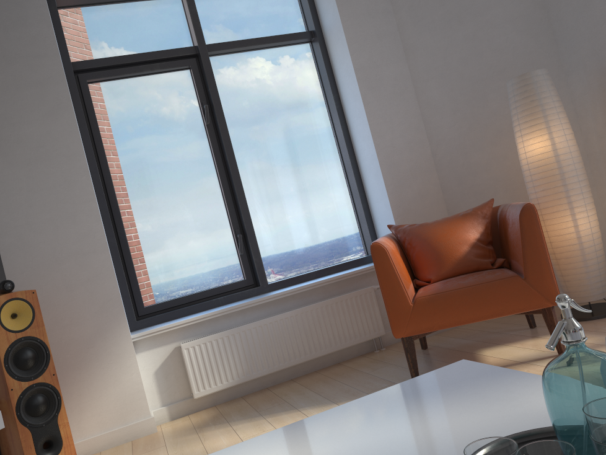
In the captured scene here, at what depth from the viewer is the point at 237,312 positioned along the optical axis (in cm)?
372

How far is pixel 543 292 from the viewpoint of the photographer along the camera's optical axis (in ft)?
9.13

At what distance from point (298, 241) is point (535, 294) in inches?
75.0

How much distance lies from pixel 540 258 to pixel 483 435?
1.94 m

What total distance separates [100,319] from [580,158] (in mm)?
3085

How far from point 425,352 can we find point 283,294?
1.01 meters

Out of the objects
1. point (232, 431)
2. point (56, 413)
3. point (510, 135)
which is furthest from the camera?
point (510, 135)

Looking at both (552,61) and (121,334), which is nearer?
(121,334)

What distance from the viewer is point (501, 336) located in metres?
3.48

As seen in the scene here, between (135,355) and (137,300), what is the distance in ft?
1.73

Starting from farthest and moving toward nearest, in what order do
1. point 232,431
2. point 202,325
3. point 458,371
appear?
point 202,325, point 232,431, point 458,371

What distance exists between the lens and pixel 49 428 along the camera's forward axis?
8.88 feet

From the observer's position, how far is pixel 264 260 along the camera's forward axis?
415 cm

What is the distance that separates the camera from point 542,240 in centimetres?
278

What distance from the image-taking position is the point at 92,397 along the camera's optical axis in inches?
128

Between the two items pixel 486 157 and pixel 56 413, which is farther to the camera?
pixel 486 157

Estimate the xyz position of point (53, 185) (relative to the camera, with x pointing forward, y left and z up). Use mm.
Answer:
(3311, 1510, 253)

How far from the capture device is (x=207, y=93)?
4101 mm

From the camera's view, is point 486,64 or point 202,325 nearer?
point 202,325

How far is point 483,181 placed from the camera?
402 centimetres

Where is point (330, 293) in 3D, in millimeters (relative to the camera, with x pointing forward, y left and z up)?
(3947, -198, -474)

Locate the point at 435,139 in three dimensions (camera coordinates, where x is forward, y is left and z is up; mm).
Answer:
(4136, -993, 663)

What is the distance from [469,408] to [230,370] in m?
2.55
